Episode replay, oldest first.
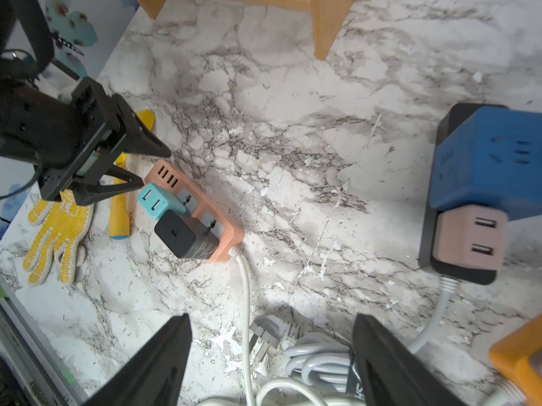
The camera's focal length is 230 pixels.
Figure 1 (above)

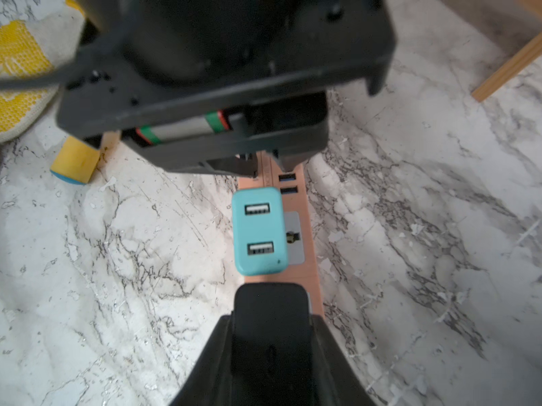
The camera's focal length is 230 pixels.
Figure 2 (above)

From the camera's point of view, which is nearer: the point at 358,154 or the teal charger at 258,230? the teal charger at 258,230
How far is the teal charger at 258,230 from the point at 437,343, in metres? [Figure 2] approx. 0.16 metres
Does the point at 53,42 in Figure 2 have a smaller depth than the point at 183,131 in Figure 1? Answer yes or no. yes
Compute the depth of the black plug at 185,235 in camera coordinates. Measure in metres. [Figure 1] approx. 0.22 metres
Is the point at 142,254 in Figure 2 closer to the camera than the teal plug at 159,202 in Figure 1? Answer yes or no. yes
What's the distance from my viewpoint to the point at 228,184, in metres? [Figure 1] approx. 0.31 metres
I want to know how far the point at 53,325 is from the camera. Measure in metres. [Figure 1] approx. 0.35 metres
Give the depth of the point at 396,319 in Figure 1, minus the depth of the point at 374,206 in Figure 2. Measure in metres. 0.04 metres
